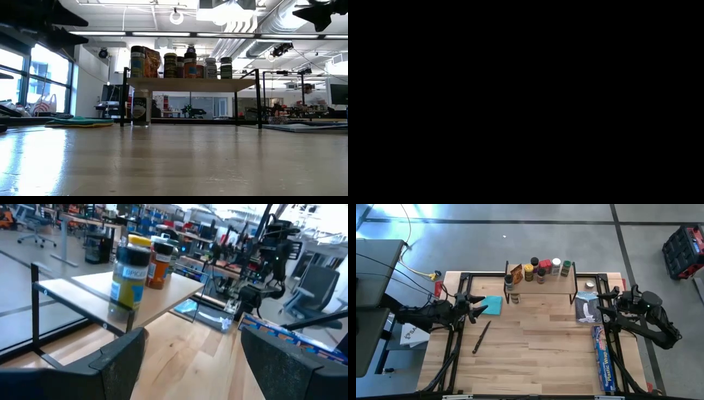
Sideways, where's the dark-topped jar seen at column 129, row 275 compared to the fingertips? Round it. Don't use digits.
left: seven centimetres
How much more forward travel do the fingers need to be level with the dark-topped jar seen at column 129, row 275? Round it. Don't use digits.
thirteen centimetres
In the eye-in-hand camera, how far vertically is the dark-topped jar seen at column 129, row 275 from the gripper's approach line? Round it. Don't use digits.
up: one centimetre
